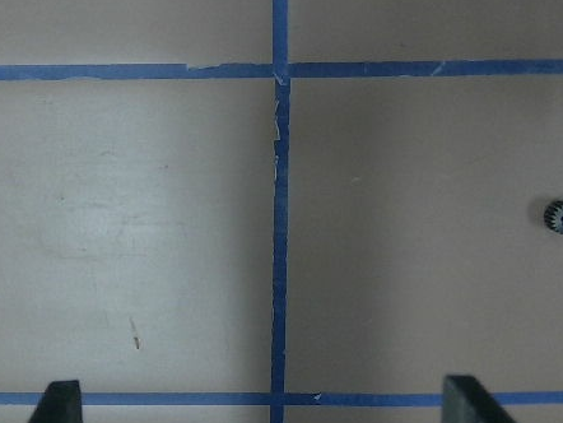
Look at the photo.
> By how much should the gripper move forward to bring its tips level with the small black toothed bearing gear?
Around 24.8 cm to go.
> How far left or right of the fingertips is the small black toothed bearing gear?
I'd say 22.5 cm to the right.
